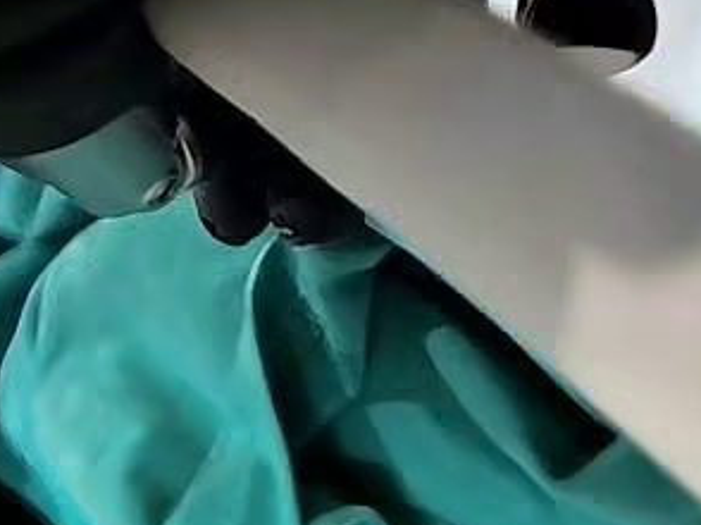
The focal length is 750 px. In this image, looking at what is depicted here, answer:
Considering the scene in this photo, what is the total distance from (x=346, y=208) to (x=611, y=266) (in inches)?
1.76

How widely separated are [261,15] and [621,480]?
9.4 centimetres

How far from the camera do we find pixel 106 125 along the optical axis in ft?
0.263

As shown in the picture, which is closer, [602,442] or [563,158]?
[563,158]

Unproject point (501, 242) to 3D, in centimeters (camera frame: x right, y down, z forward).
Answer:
(1.4, -0.2, 6.8)

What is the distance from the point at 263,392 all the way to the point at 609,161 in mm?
88

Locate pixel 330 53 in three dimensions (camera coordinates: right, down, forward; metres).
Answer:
(-0.002, -0.021, 0.074)

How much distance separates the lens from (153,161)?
91 mm

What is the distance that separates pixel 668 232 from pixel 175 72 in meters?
0.054

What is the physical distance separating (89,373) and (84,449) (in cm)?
1.5

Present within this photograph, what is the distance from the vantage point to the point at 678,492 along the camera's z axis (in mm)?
122

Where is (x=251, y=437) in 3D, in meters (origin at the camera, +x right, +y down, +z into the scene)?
(-0.018, 0.032, 0.141)

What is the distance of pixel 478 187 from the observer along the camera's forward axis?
68mm

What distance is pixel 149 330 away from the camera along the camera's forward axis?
15.1 centimetres

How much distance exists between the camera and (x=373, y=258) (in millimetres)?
131

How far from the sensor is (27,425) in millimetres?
161

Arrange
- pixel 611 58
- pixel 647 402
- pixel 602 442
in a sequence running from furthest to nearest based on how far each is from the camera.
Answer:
pixel 602 442
pixel 611 58
pixel 647 402

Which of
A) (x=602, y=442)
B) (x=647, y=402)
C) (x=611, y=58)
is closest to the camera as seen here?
(x=647, y=402)

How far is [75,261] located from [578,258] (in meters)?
0.121

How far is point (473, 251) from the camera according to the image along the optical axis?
69 mm

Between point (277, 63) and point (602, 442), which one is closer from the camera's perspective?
point (277, 63)

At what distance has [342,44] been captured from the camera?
0.242ft

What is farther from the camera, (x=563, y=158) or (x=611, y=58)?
(x=611, y=58)
